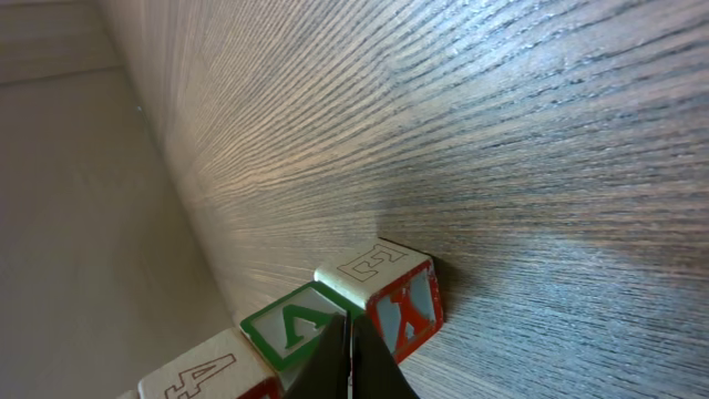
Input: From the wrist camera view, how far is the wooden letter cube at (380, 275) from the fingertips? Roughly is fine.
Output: My estimate: 1 inch.
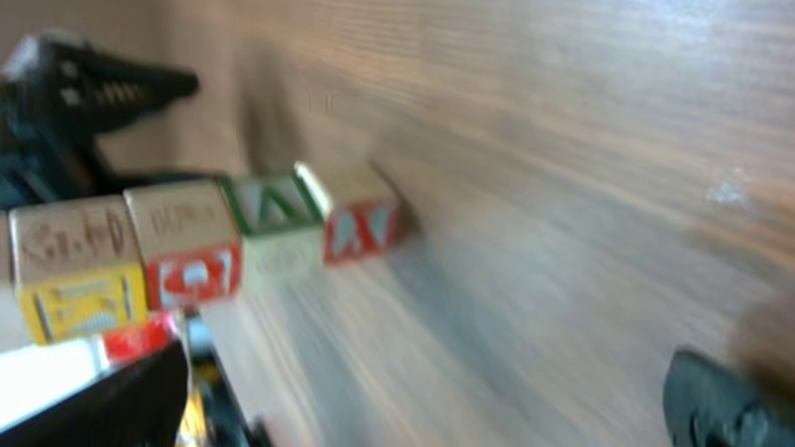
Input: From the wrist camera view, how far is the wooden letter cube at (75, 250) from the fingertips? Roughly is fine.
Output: My estimate: 4 inches.
